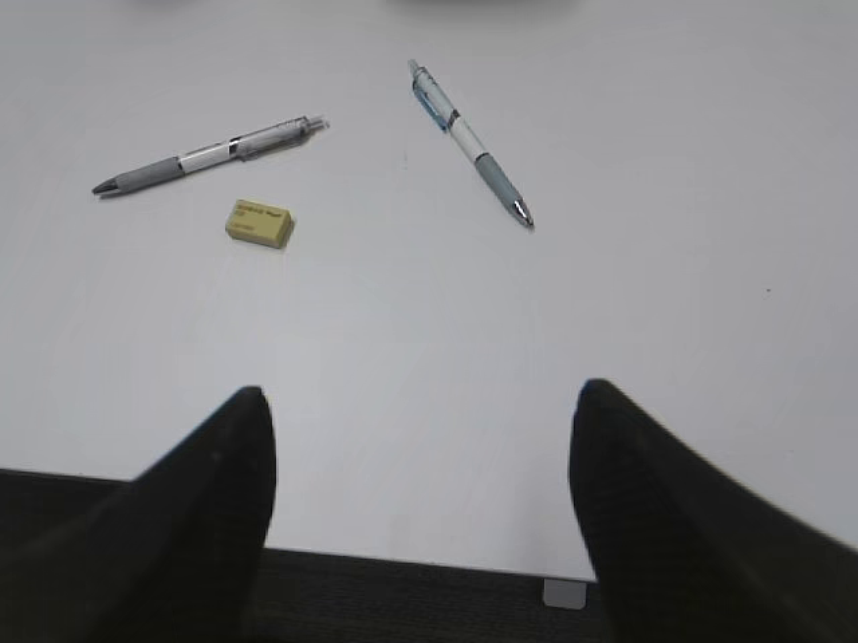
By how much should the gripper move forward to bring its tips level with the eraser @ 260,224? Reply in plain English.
The fingertips would come level with the eraser @ 260,224 after a forward move of 26.8 centimetres.
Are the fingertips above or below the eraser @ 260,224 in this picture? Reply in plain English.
The fingertips appear below the eraser @ 260,224 in the picture.
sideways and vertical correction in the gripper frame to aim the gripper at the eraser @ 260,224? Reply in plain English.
The sideways and vertical offset from the gripper's axis to the eraser @ 260,224 is 9.0 centimetres to the left and 4.7 centimetres down.
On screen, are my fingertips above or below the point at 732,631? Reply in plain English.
In the picture, the fingertips are above the point at 732,631.
